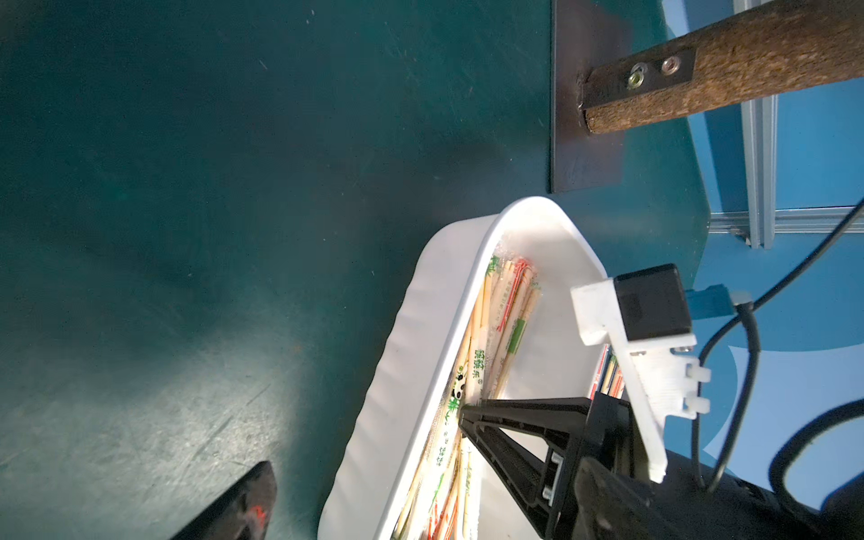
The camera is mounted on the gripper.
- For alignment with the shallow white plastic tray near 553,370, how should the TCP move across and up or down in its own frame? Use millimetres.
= 99 right, 76 down
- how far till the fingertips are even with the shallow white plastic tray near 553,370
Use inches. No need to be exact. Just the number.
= 5
